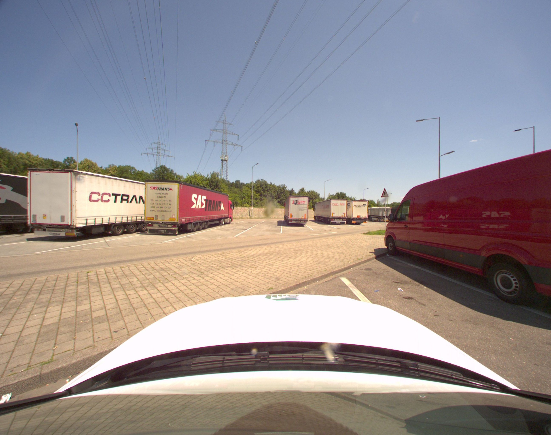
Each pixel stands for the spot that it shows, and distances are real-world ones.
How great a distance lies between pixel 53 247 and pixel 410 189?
15937 millimetres

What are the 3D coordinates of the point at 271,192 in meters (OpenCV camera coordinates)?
(-2.28, -6.68, 57.88)

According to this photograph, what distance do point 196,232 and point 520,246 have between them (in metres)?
18.0

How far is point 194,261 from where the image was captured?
621 centimetres

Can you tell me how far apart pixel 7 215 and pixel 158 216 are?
29.6 feet

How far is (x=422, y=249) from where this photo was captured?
6.12 meters

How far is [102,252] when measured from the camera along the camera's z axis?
8723 millimetres

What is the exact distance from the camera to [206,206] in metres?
20.5

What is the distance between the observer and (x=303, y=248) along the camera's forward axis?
8811 millimetres

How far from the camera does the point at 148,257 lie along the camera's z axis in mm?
7656

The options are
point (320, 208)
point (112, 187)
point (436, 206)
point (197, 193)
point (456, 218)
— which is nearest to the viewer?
point (456, 218)

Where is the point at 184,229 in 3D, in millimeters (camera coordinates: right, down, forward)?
(-7693, 1021, 16711)

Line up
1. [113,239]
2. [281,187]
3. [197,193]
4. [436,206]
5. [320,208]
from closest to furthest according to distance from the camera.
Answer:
[436,206]
[113,239]
[197,193]
[320,208]
[281,187]

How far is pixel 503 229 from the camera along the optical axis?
143 inches

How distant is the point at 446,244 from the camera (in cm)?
503

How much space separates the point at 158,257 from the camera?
745cm

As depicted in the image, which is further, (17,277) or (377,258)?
(377,258)

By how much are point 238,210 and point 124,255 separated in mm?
38837

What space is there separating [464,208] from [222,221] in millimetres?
24561

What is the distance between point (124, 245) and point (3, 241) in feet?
23.3

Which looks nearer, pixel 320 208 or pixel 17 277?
pixel 17 277

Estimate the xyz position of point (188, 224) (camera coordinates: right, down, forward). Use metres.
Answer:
(-7.23, 0.62, 16.45)
